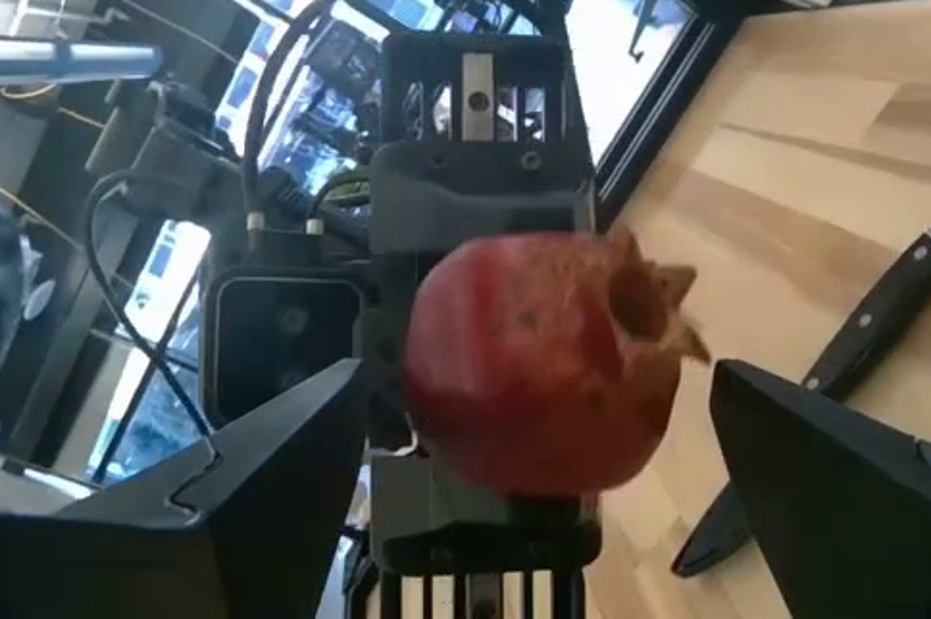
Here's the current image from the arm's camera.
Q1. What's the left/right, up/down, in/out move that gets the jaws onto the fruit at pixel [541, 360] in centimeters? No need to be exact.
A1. 0 cm to the left, 1 cm up and 1 cm back

